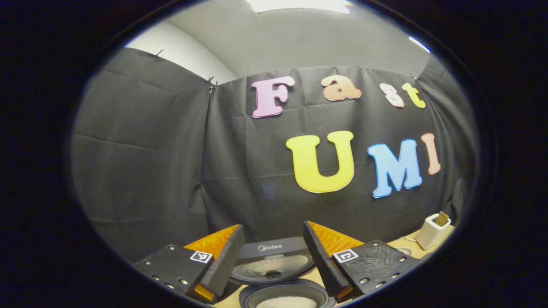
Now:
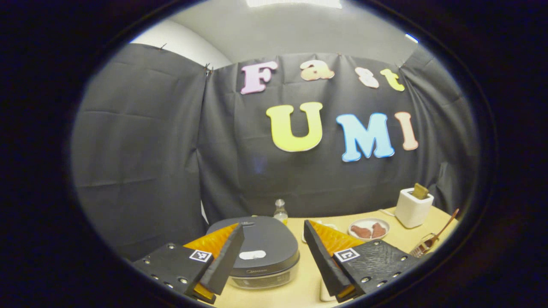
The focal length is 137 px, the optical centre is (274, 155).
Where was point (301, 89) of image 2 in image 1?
[325, 112]
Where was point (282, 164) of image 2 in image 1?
[305, 205]
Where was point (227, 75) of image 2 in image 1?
[234, 93]
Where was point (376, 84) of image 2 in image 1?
[402, 103]
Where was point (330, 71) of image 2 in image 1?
[356, 89]
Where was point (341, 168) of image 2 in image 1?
[371, 205]
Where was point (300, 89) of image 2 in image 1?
[324, 112]
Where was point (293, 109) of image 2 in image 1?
[319, 139]
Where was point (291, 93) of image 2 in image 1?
[314, 118]
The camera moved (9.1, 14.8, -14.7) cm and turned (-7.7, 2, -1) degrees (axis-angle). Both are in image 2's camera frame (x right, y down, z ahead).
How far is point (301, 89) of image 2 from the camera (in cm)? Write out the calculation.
Match in image 1: (325, 112)
Lens distortion: too large to triangulate
Estimated depth ≈ 82.0 cm
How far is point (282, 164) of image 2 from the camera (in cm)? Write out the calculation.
Match in image 1: (305, 205)
Lens distortion: too large to triangulate
Estimated depth ≈ 79.7 cm
